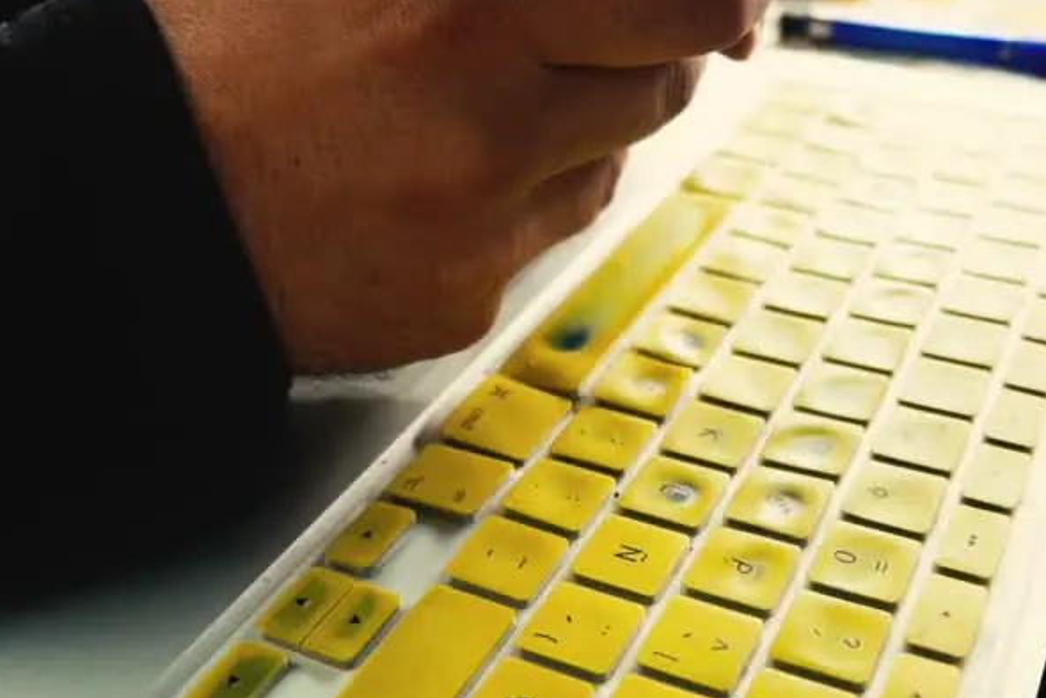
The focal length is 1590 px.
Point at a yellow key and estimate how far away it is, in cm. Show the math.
Location: (615, 293)
Edge pixels: (528, 382), (709, 198)
Size in the image = √((709 − 528)² + (382 − 198)²) = 258 px
Real size ≈ 6.9 cm
Distance from the camera = focal length × real size / size in the image = 1590 × 6.9 / 258 = 42.5 cm
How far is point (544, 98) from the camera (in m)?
0.348
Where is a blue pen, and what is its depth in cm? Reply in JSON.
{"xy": [965, 48], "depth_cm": 60.5}
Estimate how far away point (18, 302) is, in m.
0.323
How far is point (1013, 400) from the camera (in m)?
0.381
